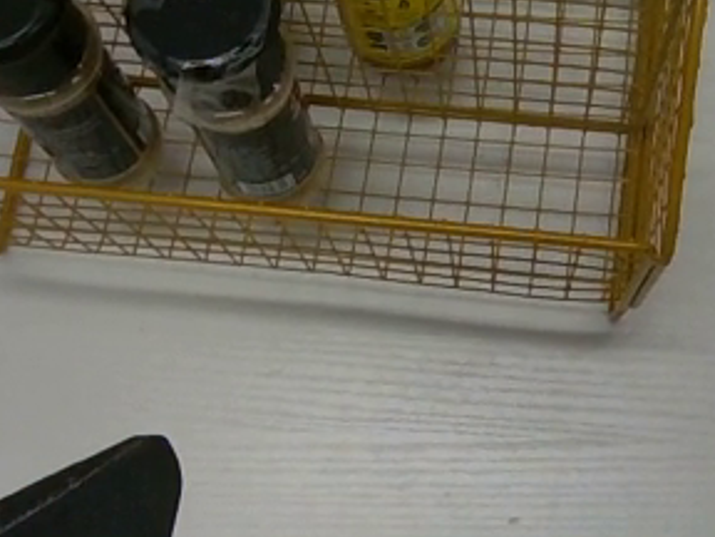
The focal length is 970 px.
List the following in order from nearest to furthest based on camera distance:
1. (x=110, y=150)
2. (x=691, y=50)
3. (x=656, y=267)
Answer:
(x=691, y=50) < (x=656, y=267) < (x=110, y=150)

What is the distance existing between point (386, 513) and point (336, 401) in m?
0.048

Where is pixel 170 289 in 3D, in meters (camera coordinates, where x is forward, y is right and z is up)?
(0.406, -0.074, -0.009)

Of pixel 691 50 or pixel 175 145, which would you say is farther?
pixel 175 145

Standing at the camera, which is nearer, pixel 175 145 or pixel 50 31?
pixel 50 31

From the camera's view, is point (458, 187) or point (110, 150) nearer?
point (110, 150)

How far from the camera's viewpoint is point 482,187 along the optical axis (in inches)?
15.48

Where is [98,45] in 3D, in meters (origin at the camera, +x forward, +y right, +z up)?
(0.311, -0.076, 0.066)

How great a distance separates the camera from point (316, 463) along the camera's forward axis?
37.8 cm

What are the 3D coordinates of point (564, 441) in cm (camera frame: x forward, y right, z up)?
(36.5, 8.0, -6.6)

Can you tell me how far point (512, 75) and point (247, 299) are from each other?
14.1 cm

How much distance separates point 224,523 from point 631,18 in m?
0.264

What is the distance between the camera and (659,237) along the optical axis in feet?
0.906

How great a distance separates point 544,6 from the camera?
16.15 inches

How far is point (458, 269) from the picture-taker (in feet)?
1.190

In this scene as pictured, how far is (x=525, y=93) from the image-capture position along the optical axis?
15.76 inches

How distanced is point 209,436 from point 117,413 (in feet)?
0.125

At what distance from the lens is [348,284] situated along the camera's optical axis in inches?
15.55

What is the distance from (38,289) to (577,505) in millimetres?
233

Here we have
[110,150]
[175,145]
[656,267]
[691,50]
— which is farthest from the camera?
[175,145]

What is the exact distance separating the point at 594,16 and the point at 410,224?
17.8cm

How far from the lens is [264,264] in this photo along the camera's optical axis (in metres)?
0.401

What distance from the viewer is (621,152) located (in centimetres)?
39.0
